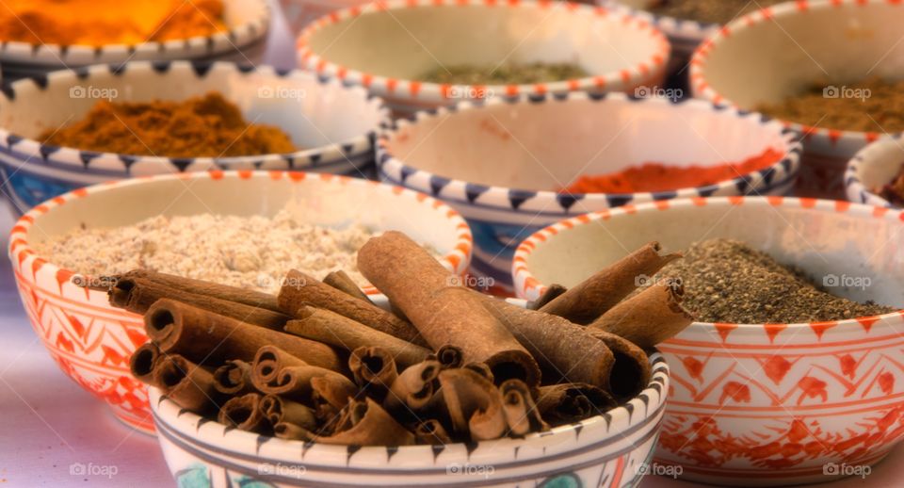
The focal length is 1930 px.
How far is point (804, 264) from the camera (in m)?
0.67
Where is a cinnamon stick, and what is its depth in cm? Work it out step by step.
Location: (225, 336)
Endpoints: (144, 321), (342, 361)
Apparent span = √((342 - 144)² + (361 - 321)²) = 202 px
Physical span ≈ 5.5 cm
Distance from the camera = focal length × physical span / apparent span = 1930 × 5.5 / 202 = 52.5 cm
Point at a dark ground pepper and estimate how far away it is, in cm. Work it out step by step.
Location: (754, 288)
Endpoints: (664, 268), (894, 311)
Apparent span = √((894 - 664)² + (311 - 268)²) = 234 px
Physical span ≈ 7.3 cm
Distance from the camera = focal length × physical span / apparent span = 1930 × 7.3 / 234 = 60.2 cm
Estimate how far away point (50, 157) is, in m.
0.71
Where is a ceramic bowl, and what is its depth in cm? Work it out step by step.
Location: (239, 194)
Endpoints: (24, 303), (439, 202)
Apparent span = √((439 - 24)² + (303 - 202)²) = 427 px
Physical span ≈ 14.7 cm
Distance from the camera = focal length × physical span / apparent span = 1930 × 14.7 / 427 = 66.4 cm
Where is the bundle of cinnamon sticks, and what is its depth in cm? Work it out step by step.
Location: (401, 349)
Endpoints: (133, 359), (688, 321)
Apparent span = √((688 - 133)² + (359 - 321)²) = 556 px
Physical span ≈ 15.0 cm
Distance from the camera = focal length × physical span / apparent span = 1930 × 15.0 / 556 = 52.1 cm
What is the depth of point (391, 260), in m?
0.57
